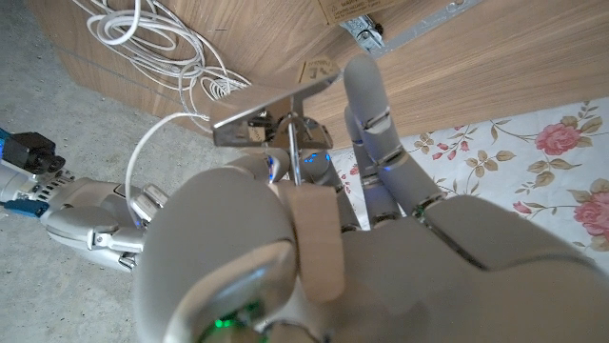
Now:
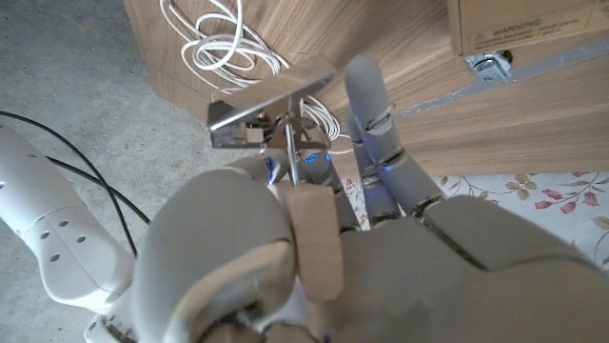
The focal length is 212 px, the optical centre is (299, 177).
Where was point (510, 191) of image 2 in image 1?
[417, 148]
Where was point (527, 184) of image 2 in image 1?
[428, 141]
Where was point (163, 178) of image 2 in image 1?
[97, 175]
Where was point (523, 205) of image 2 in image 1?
[426, 158]
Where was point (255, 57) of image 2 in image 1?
[175, 36]
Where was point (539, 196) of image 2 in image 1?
[434, 149]
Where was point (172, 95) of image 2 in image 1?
[96, 83]
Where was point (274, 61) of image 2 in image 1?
[194, 39]
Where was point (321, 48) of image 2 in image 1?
[234, 24]
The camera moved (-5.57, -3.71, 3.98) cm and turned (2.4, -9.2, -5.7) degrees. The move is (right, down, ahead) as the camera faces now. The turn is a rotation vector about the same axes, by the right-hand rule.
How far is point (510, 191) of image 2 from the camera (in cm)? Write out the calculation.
Match in image 1: (417, 148)
Lens distortion: small
With the camera's turn undone = (417, 148) rotated by (-2.4, 9.2, 5.7) degrees = (468, 169)
Parallax in x = 468 - 510 = -42 px
Pixels from centre = 468 - 299 = 169 px
Depth = (focal length · move right - pixels from centre · move ahead) / parallax = (212 · (-5.57) - 169 · 3.98) / (-42) = (-1180.84 - 672.62) / (-42) = -1853.46 / (-42) = 44.1 cm
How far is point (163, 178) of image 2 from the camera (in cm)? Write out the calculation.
Match in image 1: (97, 175)
Lens distortion: small
With the camera's turn undone = (97, 175) rotated by (-2.4, 9.2, 5.7) degrees = (155, 168)
Parallax in y = 168 - 178 = -10 px
Pixels from centre = 168 - 177 = -9 px
Depth = (focal length · move down - pixels from centre · move ahead) / parallax = (212 · (-3.71) - (-9) · 3.98) / (-10) = (-786.52 - (-35.82)) / (-10) = -750.7 / (-10) = 75.1 cm
